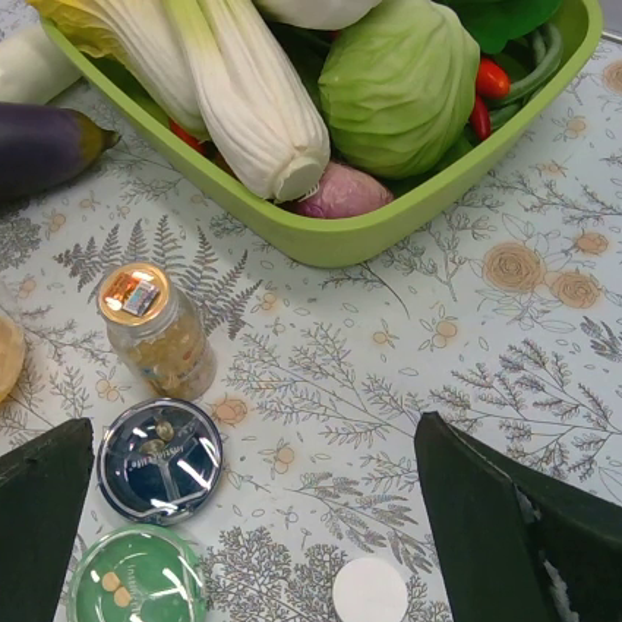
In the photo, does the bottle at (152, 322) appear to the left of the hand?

Yep

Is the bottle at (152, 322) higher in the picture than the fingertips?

Yep

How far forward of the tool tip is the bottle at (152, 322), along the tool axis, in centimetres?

11.5

